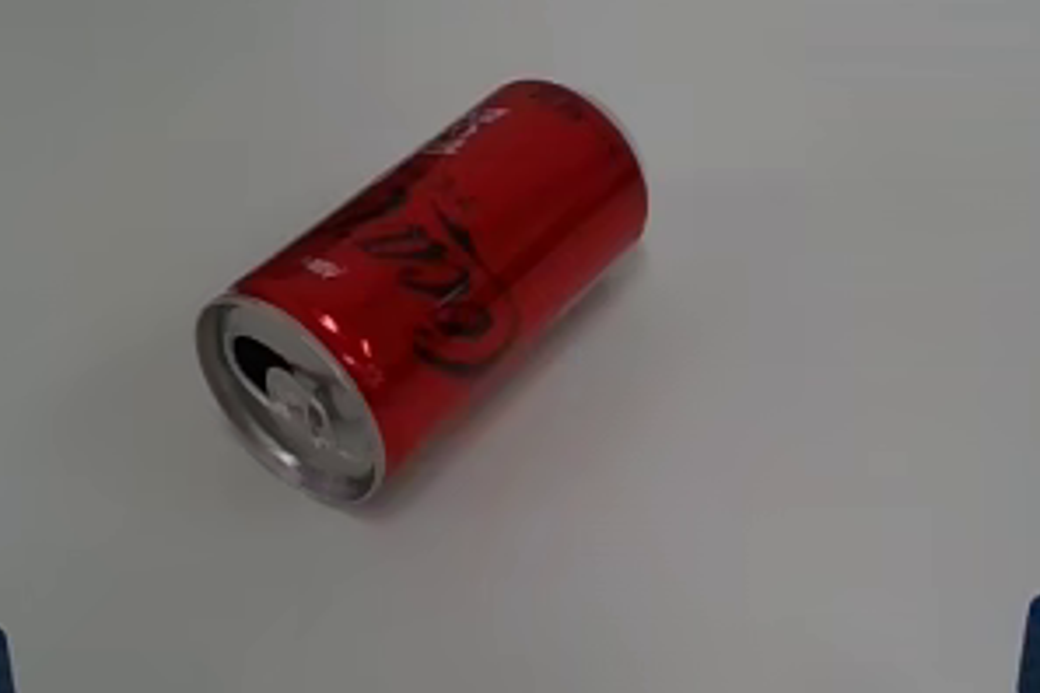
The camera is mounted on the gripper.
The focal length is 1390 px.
Operator: How wide does the hand have to open to take the red can at (369, 334)? Measure in inches. Reply in plain English.
Robot: Measured across, the red can at (369, 334) comes to 1.9 inches.
Operator: Please estimate the real-world length of the red can at (369, 334), taking its longest visible dimension. Measure in inches. Reply in plain English.
Robot: End to end, the red can at (369, 334) spans about 4.4 inches.
